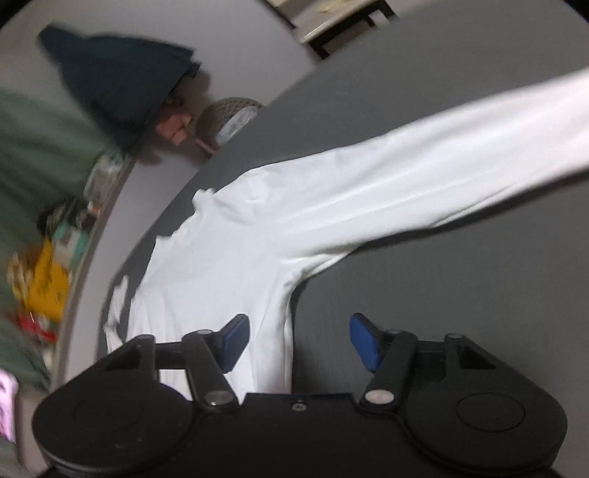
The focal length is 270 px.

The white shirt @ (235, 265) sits 29.6 cm from the camera.
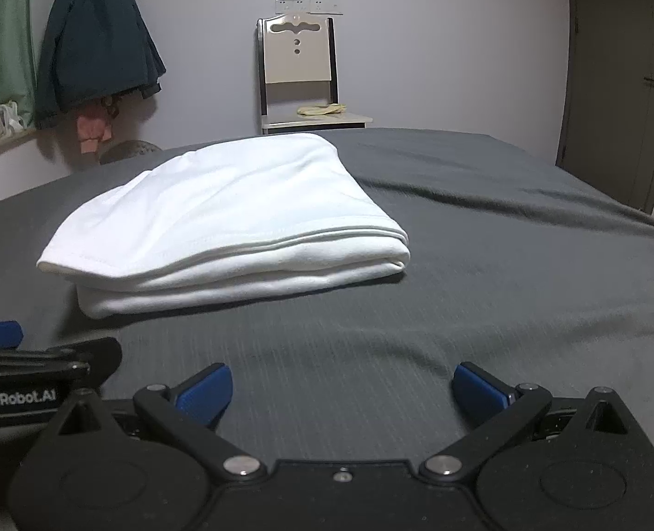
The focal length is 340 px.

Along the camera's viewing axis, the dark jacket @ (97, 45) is 91.4 cm out.
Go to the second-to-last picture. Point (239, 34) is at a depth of 118.5 cm.
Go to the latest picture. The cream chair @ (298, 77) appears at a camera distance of 151.6 cm.
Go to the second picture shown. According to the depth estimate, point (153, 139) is 152.3 cm from the camera.
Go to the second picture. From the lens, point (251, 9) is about 133.4 cm away.
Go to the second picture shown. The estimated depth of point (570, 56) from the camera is 170.4 cm.
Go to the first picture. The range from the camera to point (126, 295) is 57.5 cm.
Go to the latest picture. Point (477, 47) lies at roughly 170.4 cm from the camera.
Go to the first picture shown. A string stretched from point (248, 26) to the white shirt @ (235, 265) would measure 160.3 cm.
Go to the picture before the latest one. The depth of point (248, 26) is 115.3 cm.
